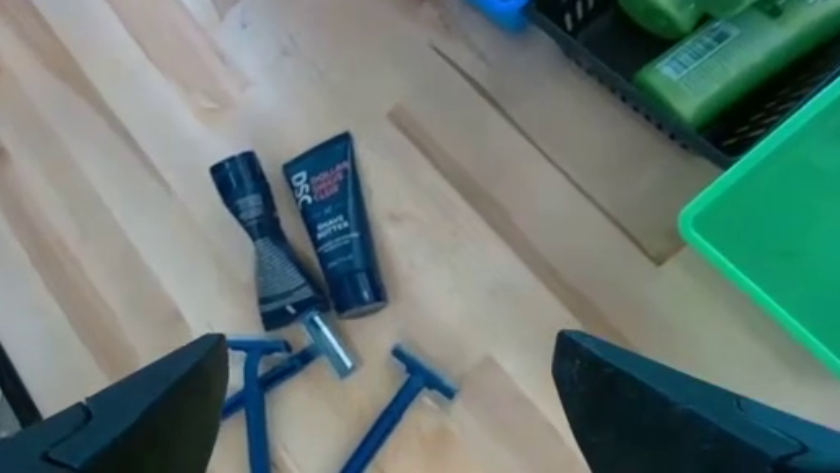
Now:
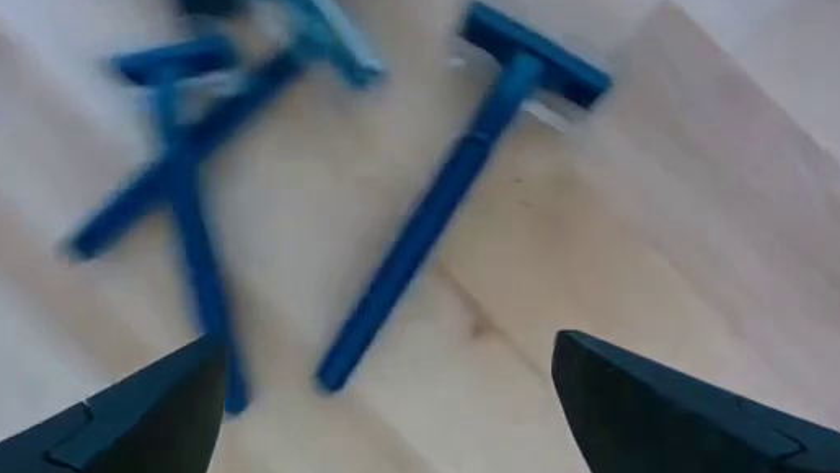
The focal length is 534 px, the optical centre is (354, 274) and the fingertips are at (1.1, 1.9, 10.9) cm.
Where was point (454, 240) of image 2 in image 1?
[387, 454]
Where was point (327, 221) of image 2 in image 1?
[323, 433]
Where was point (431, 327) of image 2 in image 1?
out of view
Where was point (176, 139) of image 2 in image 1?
[257, 383]
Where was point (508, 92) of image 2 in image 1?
[412, 386]
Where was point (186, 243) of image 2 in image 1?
[248, 433]
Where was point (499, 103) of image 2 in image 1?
[408, 391]
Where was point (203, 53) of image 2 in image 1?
[273, 347]
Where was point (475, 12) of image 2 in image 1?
[397, 350]
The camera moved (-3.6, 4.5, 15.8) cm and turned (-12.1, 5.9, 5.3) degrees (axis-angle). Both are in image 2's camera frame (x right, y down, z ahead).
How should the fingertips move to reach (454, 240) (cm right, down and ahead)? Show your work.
Same point in image 1: (387, 454)
Lens distortion: small
With the camera's turn undone = (387, 454) rotated by (12.1, -5.9, -5.3) degrees = (342, 334)
Parallax in x = 342 - 454 = -112 px
Pixels from centre = 342 - 354 = -12 px
Depth = (focal length * move right - pixels from centre * move ahead) / parallax = (534 * (-3.6) - (-12) * 15.8) / (-112) = (-1922.4 - (-189.6)) / (-112) = -1732.8 / (-112) = 15.5 cm
Right of the camera = (x - centre x) * depth / focal length = (454 - 354) * 15.5 / 534 = 2.9 cm
Down from the camera = (y - centre y) * depth / focal length = (240 - 274) * 15.5 / 534 = -1.0 cm
From the fingertips = (right, down, depth) - fingertips = (2.9, -1.0, 15.5) - (1.1, 1.9, 10.9) = (1.8, -2.9, 4.6) cm
If I closed now, would that point be between the fingertips? no
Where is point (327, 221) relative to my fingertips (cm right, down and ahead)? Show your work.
Same point in image 1: (323, 433)
Lens distortion: small
With the camera's turn undone = (323, 433) rotated by (12.1, -5.9, -5.3) degrees = (279, 321)
Parallax in y = 321 - 221 = 100 px
Pixels from centre = 321 - 274 = 47 px
Depth = (focal length * move down - pixels from centre * move ahead) / parallax = (534 * 4.5 - 47 * 15.8) / 100 = (2403 - 742.6) / 100 = 1660.4 / 100 = 16.6 cm
Right of the camera = (x - centre x) * depth / focal length = (327 - 354) * 16.6 / 534 = -0.8 cm
Down from the camera = (y - centre y) * depth / focal length = (221 - 274) * 16.6 / 534 = -1.6 cm
From the fingertips = (right, down, depth) - fingertips = (-0.8, -1.6, 16.6) - (1.1, 1.9, 10.9) = (-1.9, -3.5, 5.7) cm
If I closed now, would that point be between the fingertips? no
